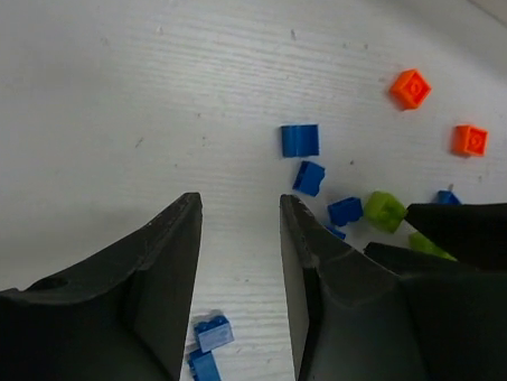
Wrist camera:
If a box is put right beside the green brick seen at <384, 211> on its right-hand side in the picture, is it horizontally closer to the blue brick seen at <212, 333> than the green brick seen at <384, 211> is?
no
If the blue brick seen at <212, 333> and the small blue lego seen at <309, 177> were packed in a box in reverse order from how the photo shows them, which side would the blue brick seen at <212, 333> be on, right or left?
right
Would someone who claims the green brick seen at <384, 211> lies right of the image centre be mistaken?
no
